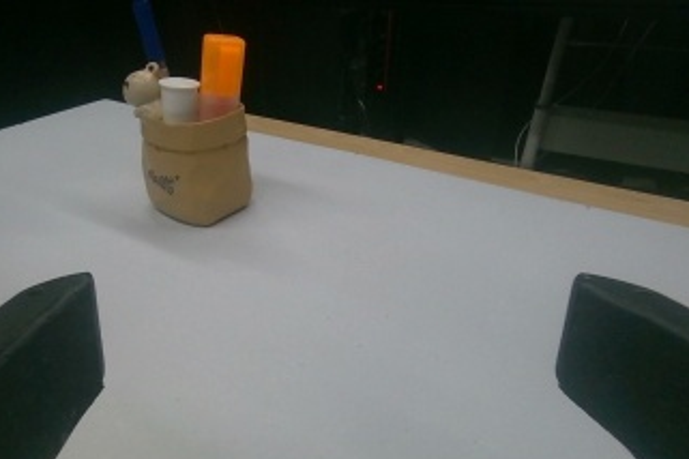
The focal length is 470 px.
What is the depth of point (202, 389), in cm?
21.6
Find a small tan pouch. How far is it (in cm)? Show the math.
Position in the image: (196, 166)
Opposite edges: (145, 175), (248, 162)
Span in pixels = √((248 − 145)² + (175 − 162)²) = 104 px
True span ≈ 7.5 cm
Depth = focal length × true span / span in pixels = 470 × 7.5 / 104 = 33.9 cm
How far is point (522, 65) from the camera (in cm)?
152.3
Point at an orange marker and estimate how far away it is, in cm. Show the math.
Position in the image: (224, 48)
Opposite edges: (219, 113), (224, 34)
Span in pixels = √((224 − 219)² + (113 − 34)²) = 79 px
True span ≈ 4.9 cm
Depth = focal length × true span / span in pixels = 470 × 4.9 / 79 = 29.2 cm
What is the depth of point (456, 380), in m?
0.21
